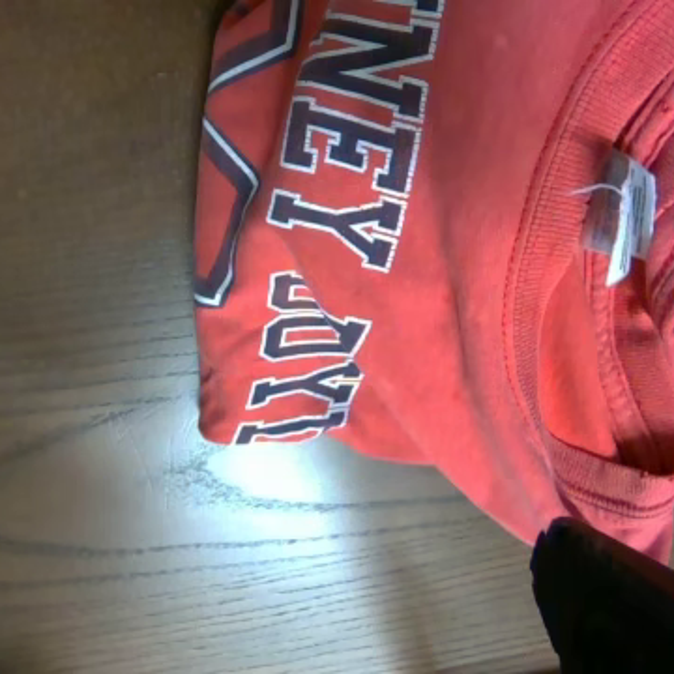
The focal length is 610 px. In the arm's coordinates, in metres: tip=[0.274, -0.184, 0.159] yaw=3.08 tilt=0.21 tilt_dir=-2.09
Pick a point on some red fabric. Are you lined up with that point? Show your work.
Red fabric: at (433, 347)
Where the gripper would land: (218, 325)
Error right in the picture ≈ 0.068 m
Error up in the picture ≈ 0.004 m
Picture right, in the arm's axes = (cos(yaw), sin(yaw)) = (cos(3.08), sin(3.08)) = (-0.998, 0.062)
Picture up, in the arm's axes = (-sin(yaw), cos(yaw)) = (-0.062, -0.998)
Move = error right × picture right + error up × picture up = 0.068 × (-0.998, 0.062) + 0.004 × (-0.062, -0.998) = (-0.068, 0.000) m
New position = tip + move = (0.274, -0.184) + (-0.068, 0.000) = (0.206, -0.184) m
Distance to move = √((-0.068)² + 0.000²) = 0.068 m
Lined up (within 0.02 m)? 0.068 ≥ 0.02, so no
